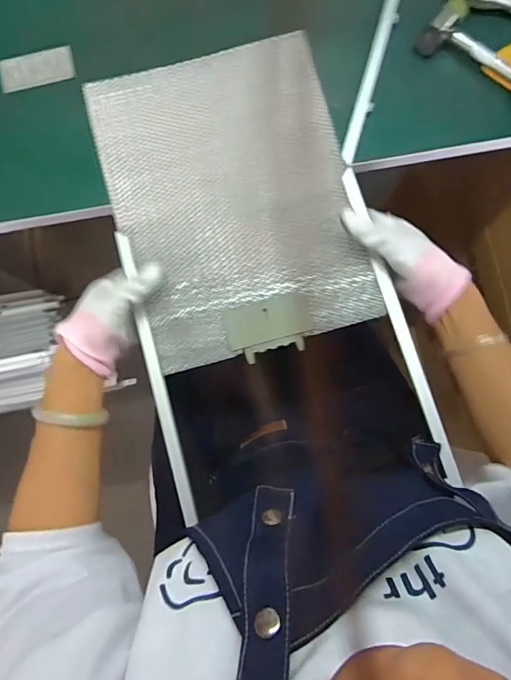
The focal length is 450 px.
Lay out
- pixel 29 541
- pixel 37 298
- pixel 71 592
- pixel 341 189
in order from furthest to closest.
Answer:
pixel 37 298 > pixel 341 189 > pixel 29 541 > pixel 71 592

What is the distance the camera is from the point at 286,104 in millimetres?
486

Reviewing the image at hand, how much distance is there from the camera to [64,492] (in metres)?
0.404

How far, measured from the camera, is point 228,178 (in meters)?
0.491

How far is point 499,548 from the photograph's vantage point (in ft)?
0.937

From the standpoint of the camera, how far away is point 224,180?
49.1 cm

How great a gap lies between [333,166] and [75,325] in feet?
1.003

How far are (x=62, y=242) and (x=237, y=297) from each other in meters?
0.822

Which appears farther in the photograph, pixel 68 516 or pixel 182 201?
pixel 182 201

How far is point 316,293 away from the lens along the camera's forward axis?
1.518 ft

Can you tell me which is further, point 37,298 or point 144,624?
point 37,298

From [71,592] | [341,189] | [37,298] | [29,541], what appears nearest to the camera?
[71,592]

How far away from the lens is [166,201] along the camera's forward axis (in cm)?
48.9

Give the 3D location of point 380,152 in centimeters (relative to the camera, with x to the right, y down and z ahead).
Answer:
(16.7, -25.1, 60.7)

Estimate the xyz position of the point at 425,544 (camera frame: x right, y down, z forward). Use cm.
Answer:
(10.5, 12.7, 28.1)

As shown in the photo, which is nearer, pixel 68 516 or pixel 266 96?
pixel 68 516

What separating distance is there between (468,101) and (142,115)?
1.211 ft

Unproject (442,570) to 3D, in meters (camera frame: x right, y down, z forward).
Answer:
(0.109, 0.134, 0.264)

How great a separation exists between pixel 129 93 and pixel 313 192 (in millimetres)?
229

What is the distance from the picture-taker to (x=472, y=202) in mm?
678

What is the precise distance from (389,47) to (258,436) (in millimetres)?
469

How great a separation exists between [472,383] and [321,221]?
8.63 inches

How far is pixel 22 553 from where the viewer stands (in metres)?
0.375
